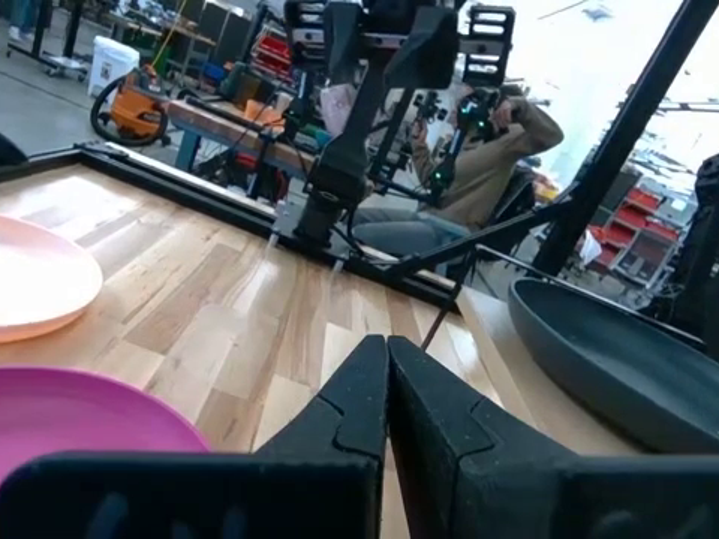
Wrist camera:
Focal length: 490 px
Measured from the camera, the surface at x=583, y=60 is 4.45 m away.
The segment joining the surface at x=60, y=370 and the surface at x=583, y=60 has a length of 5.10 m.
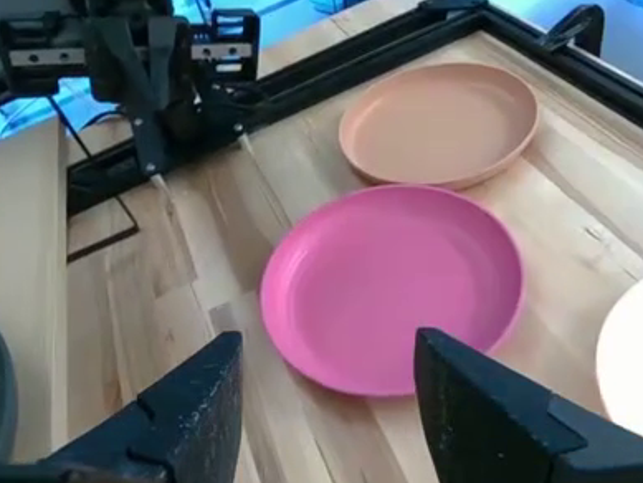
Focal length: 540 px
Measured from the camera, the surface at x=306, y=197 is 0.53 m away.
The segment joining the surface at x=428, y=124 and the surface at x=362, y=457 has a length of 0.35 m.
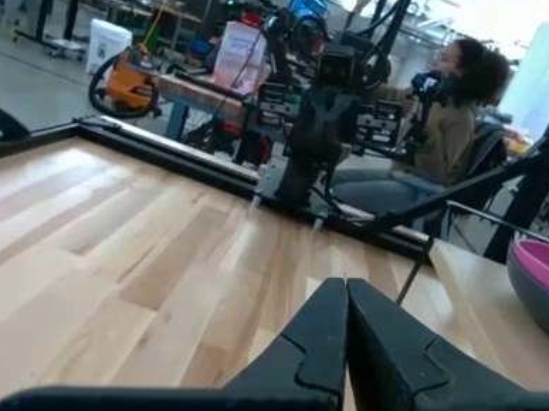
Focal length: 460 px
Measured from the camera, the surface at x=143, y=180 is 0.70 m away.
The segment joining the surface at x=240, y=177 and the surface at x=275, y=258 has a length of 0.25 m.
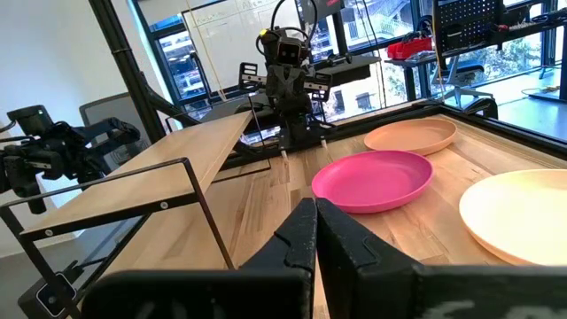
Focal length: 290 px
Measured from the camera, the surface at x=424, y=229 is 0.36 m away.
The segment joining the surface at x=529, y=109 and the surface at x=446, y=247 has a length of 3.45 m.
